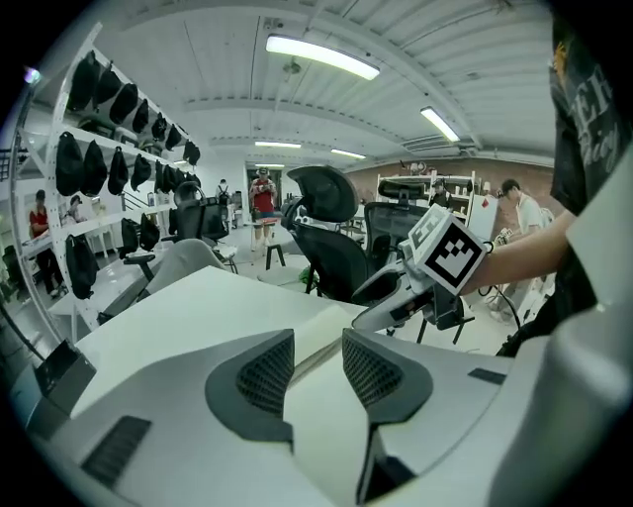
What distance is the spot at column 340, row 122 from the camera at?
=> 259.5 cm
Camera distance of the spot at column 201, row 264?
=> 79.4 cm
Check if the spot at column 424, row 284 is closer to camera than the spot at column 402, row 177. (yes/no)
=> yes
